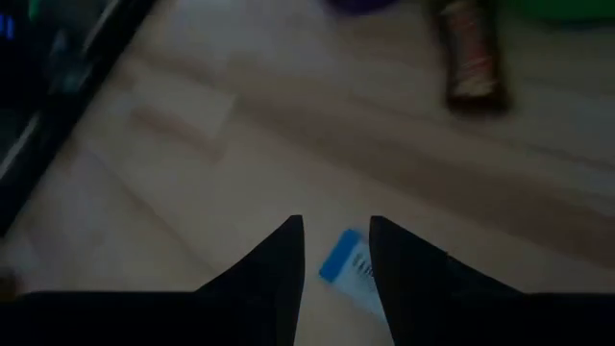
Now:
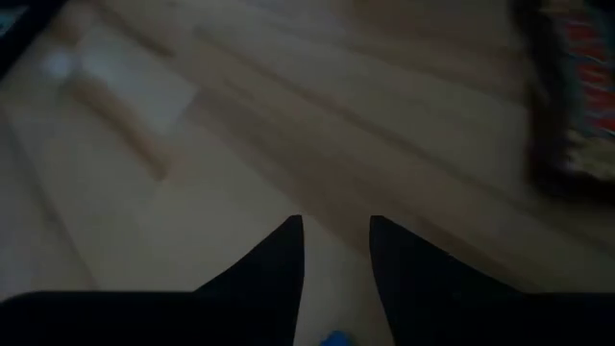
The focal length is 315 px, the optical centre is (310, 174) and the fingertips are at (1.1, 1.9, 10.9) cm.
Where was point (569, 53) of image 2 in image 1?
[456, 33]
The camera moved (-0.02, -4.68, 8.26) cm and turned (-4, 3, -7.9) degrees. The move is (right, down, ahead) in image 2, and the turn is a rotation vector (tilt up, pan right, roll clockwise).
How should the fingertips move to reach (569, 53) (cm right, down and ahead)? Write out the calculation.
Match in image 1: (456, 33)
Lens distortion: small
Corrected for the turn = (456, 33) rotated by (4, -3, 7.9) degrees = (460, 30)
Parallax in x = 460 - 569 = -109 px
Pixels from centre = 460 - 310 = 150 px
Depth = (focal length * move right - pixels from centre * move ahead) / parallax = (315 * (-0.02) - 150 * 8.26) / (-109) = (-6.3 - 1239) / (-109) = -1245.3 / (-109) = 11.4 cm
Right of the camera: about 9.5 cm
Down from the camera: about -4.5 cm
From the fingertips = (right, down, depth) - fingertips = (9.5, -4.5, 11.4) - (1.1, 1.9, 10.9) = (8.4, -6.4, 0.5) cm
Would the fingertips close on that exact spot? no
